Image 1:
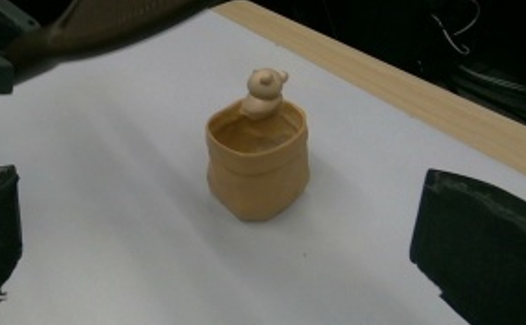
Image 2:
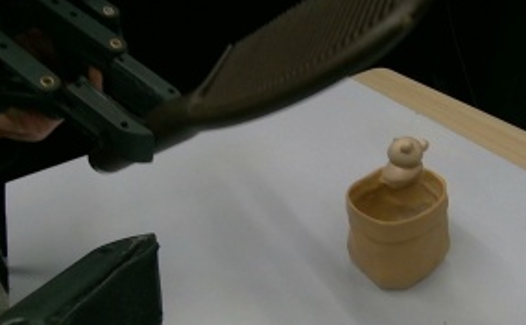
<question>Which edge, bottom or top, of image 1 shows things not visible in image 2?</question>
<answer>Bottom</answer>
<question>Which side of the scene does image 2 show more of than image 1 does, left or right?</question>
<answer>Left</answer>
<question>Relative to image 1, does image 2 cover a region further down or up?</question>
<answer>Up</answer>
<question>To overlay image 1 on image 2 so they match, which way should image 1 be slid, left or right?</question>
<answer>Right</answer>
